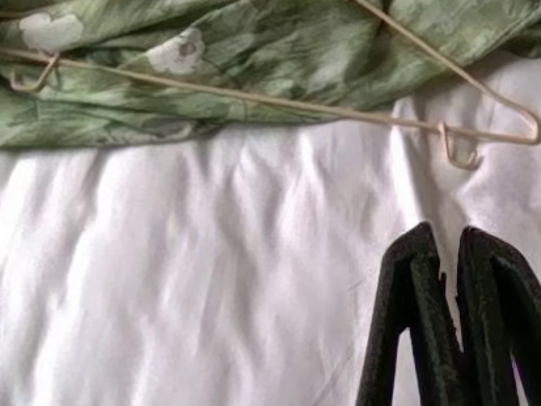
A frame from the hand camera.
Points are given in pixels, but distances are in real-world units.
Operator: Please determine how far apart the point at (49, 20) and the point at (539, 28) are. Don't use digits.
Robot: thirty-four centimetres
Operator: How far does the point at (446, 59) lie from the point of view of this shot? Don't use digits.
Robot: sixty-one centimetres
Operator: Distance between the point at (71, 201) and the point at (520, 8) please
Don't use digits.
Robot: thirty-four centimetres
